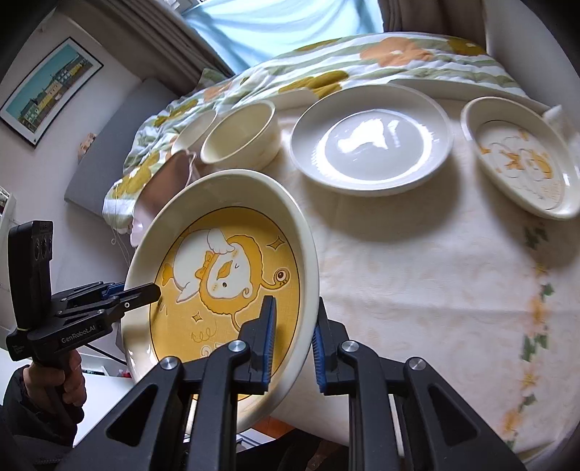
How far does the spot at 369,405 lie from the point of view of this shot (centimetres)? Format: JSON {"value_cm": 4.9}
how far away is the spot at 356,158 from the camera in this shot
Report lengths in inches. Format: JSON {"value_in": 8.7}
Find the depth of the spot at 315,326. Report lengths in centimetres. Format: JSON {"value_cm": 9.2}
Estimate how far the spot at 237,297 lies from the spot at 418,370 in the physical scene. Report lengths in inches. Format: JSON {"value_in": 4.7}
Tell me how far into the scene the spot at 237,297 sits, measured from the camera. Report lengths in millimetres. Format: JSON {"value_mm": 146}
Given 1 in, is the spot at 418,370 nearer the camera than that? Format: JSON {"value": false}
